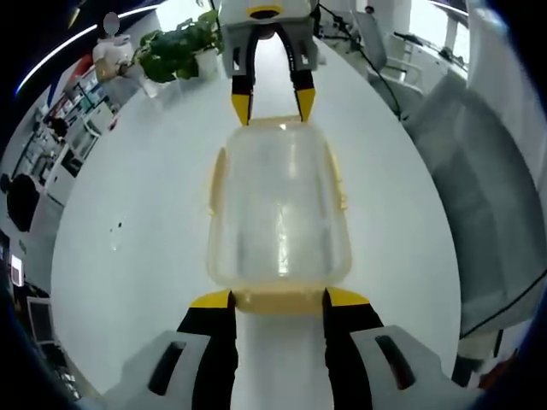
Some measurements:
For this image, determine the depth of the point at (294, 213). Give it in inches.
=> 8.0 in
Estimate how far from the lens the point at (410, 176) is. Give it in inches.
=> 9.4 in
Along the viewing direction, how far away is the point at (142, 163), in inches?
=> 12.8 in
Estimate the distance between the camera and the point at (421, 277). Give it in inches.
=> 6.7 in
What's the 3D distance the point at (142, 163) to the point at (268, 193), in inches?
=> 13.0 in
